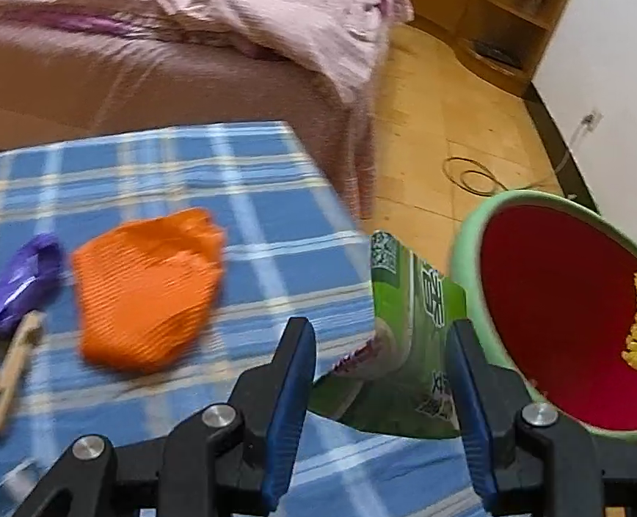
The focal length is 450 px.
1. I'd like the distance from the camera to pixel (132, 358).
8.6 inches
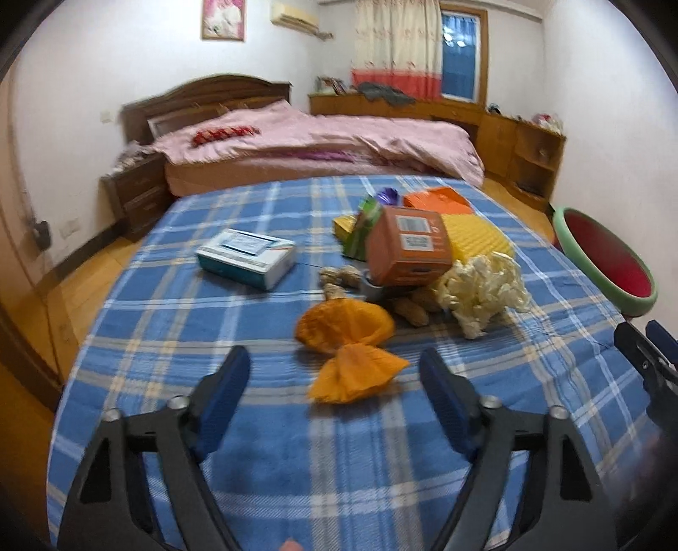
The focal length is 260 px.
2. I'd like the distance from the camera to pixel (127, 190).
47.4 inches
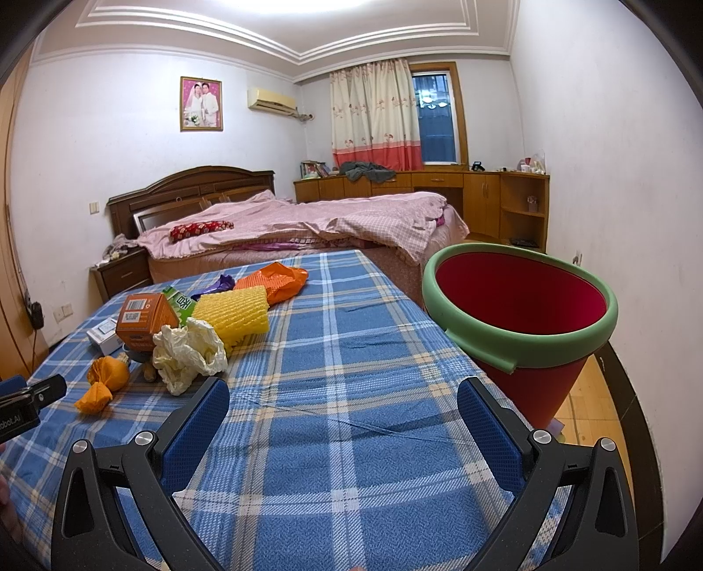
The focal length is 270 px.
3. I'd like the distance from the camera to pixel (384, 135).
120.5 inches
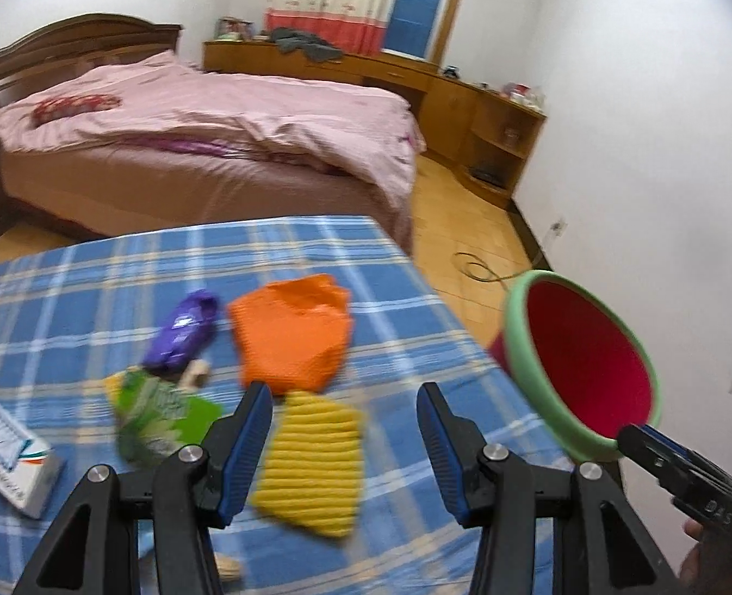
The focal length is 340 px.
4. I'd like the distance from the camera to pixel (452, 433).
3.2 inches
